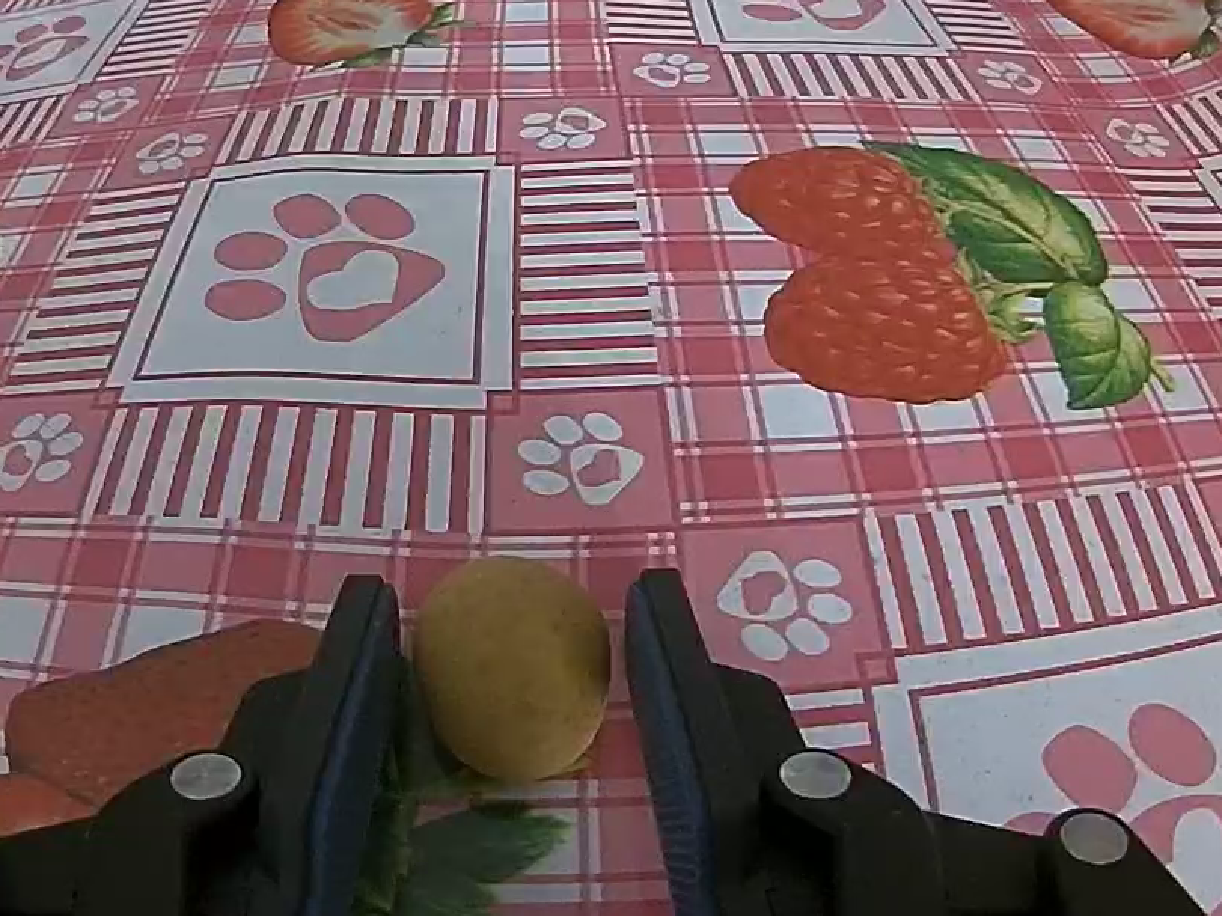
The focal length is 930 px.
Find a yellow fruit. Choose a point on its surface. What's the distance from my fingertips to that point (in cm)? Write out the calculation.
Where the fingertips would meet: pixel (518, 615), depth ~ 12.9 cm
Yellow fruit: pixel (517, 666), depth ~ 10.5 cm
Ahead = object depth - fingertip depth = 10.5 - 12.9 = -2.4 cm
Right of the fingertips ~ 0.0 cm
Down from the fingertips ~ 0.0 cm
Distance = sqrt(ahead**2 + right**2 + down**2) = sqrt((-2.4)**2 + 0.0**2 + 0.0**2) = 2.4 cm
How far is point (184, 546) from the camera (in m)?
0.140
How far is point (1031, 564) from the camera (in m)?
0.128
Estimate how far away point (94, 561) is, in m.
0.138
